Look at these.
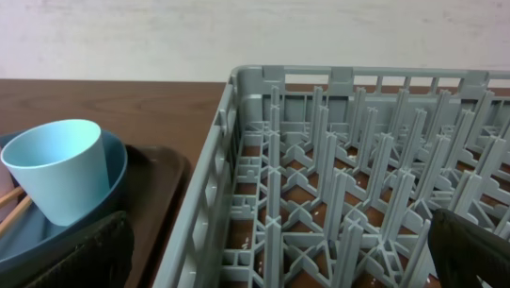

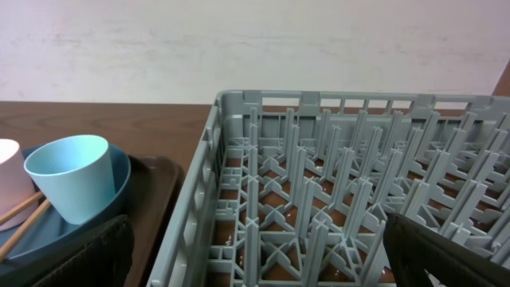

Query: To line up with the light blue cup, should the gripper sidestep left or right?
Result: left
